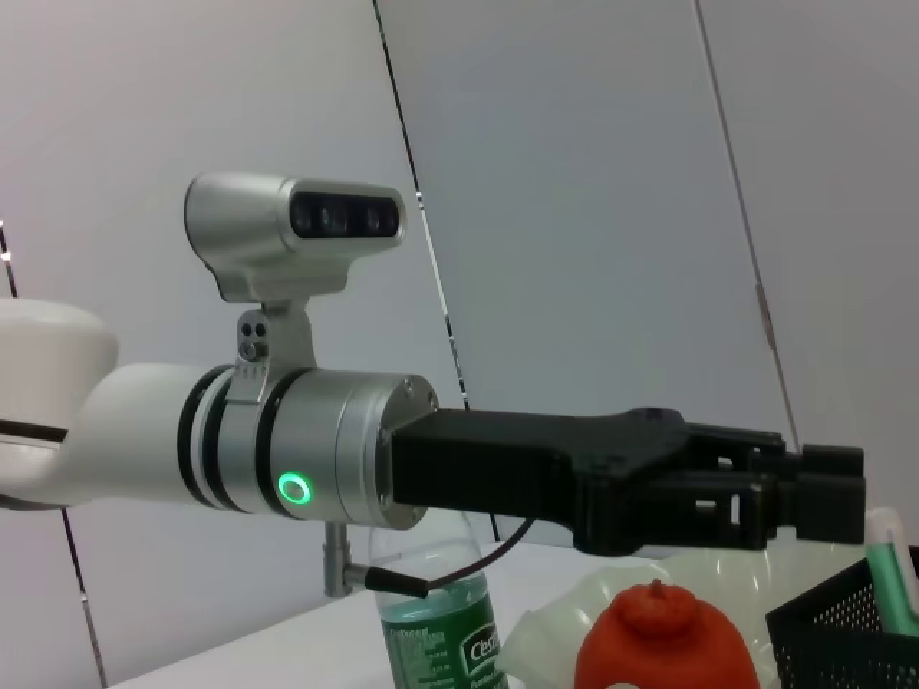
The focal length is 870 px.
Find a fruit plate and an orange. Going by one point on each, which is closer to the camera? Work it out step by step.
Fruit plate: at (567, 638), depth: about 49.1 cm
Orange: at (664, 648), depth: about 42.1 cm
Depths: 42.1 < 49.1
Answer: orange
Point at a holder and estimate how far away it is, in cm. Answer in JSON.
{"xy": [847, 638], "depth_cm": 24.9}
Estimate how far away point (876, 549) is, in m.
0.309
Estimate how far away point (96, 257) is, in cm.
79.1
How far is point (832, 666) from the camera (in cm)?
25.5
